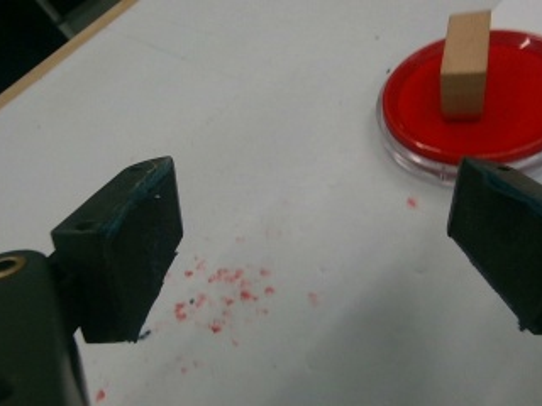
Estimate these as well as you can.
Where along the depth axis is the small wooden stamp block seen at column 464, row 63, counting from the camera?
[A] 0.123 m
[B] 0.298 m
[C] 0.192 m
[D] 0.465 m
[A]
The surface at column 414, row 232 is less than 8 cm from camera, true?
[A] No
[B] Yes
[A]
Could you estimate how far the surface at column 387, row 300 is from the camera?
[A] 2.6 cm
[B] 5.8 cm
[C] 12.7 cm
[C]
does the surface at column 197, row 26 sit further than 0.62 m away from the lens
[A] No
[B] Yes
[A]
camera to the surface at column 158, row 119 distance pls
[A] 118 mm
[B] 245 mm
[B]
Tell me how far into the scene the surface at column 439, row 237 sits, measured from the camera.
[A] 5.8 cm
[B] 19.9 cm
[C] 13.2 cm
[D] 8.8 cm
[C]
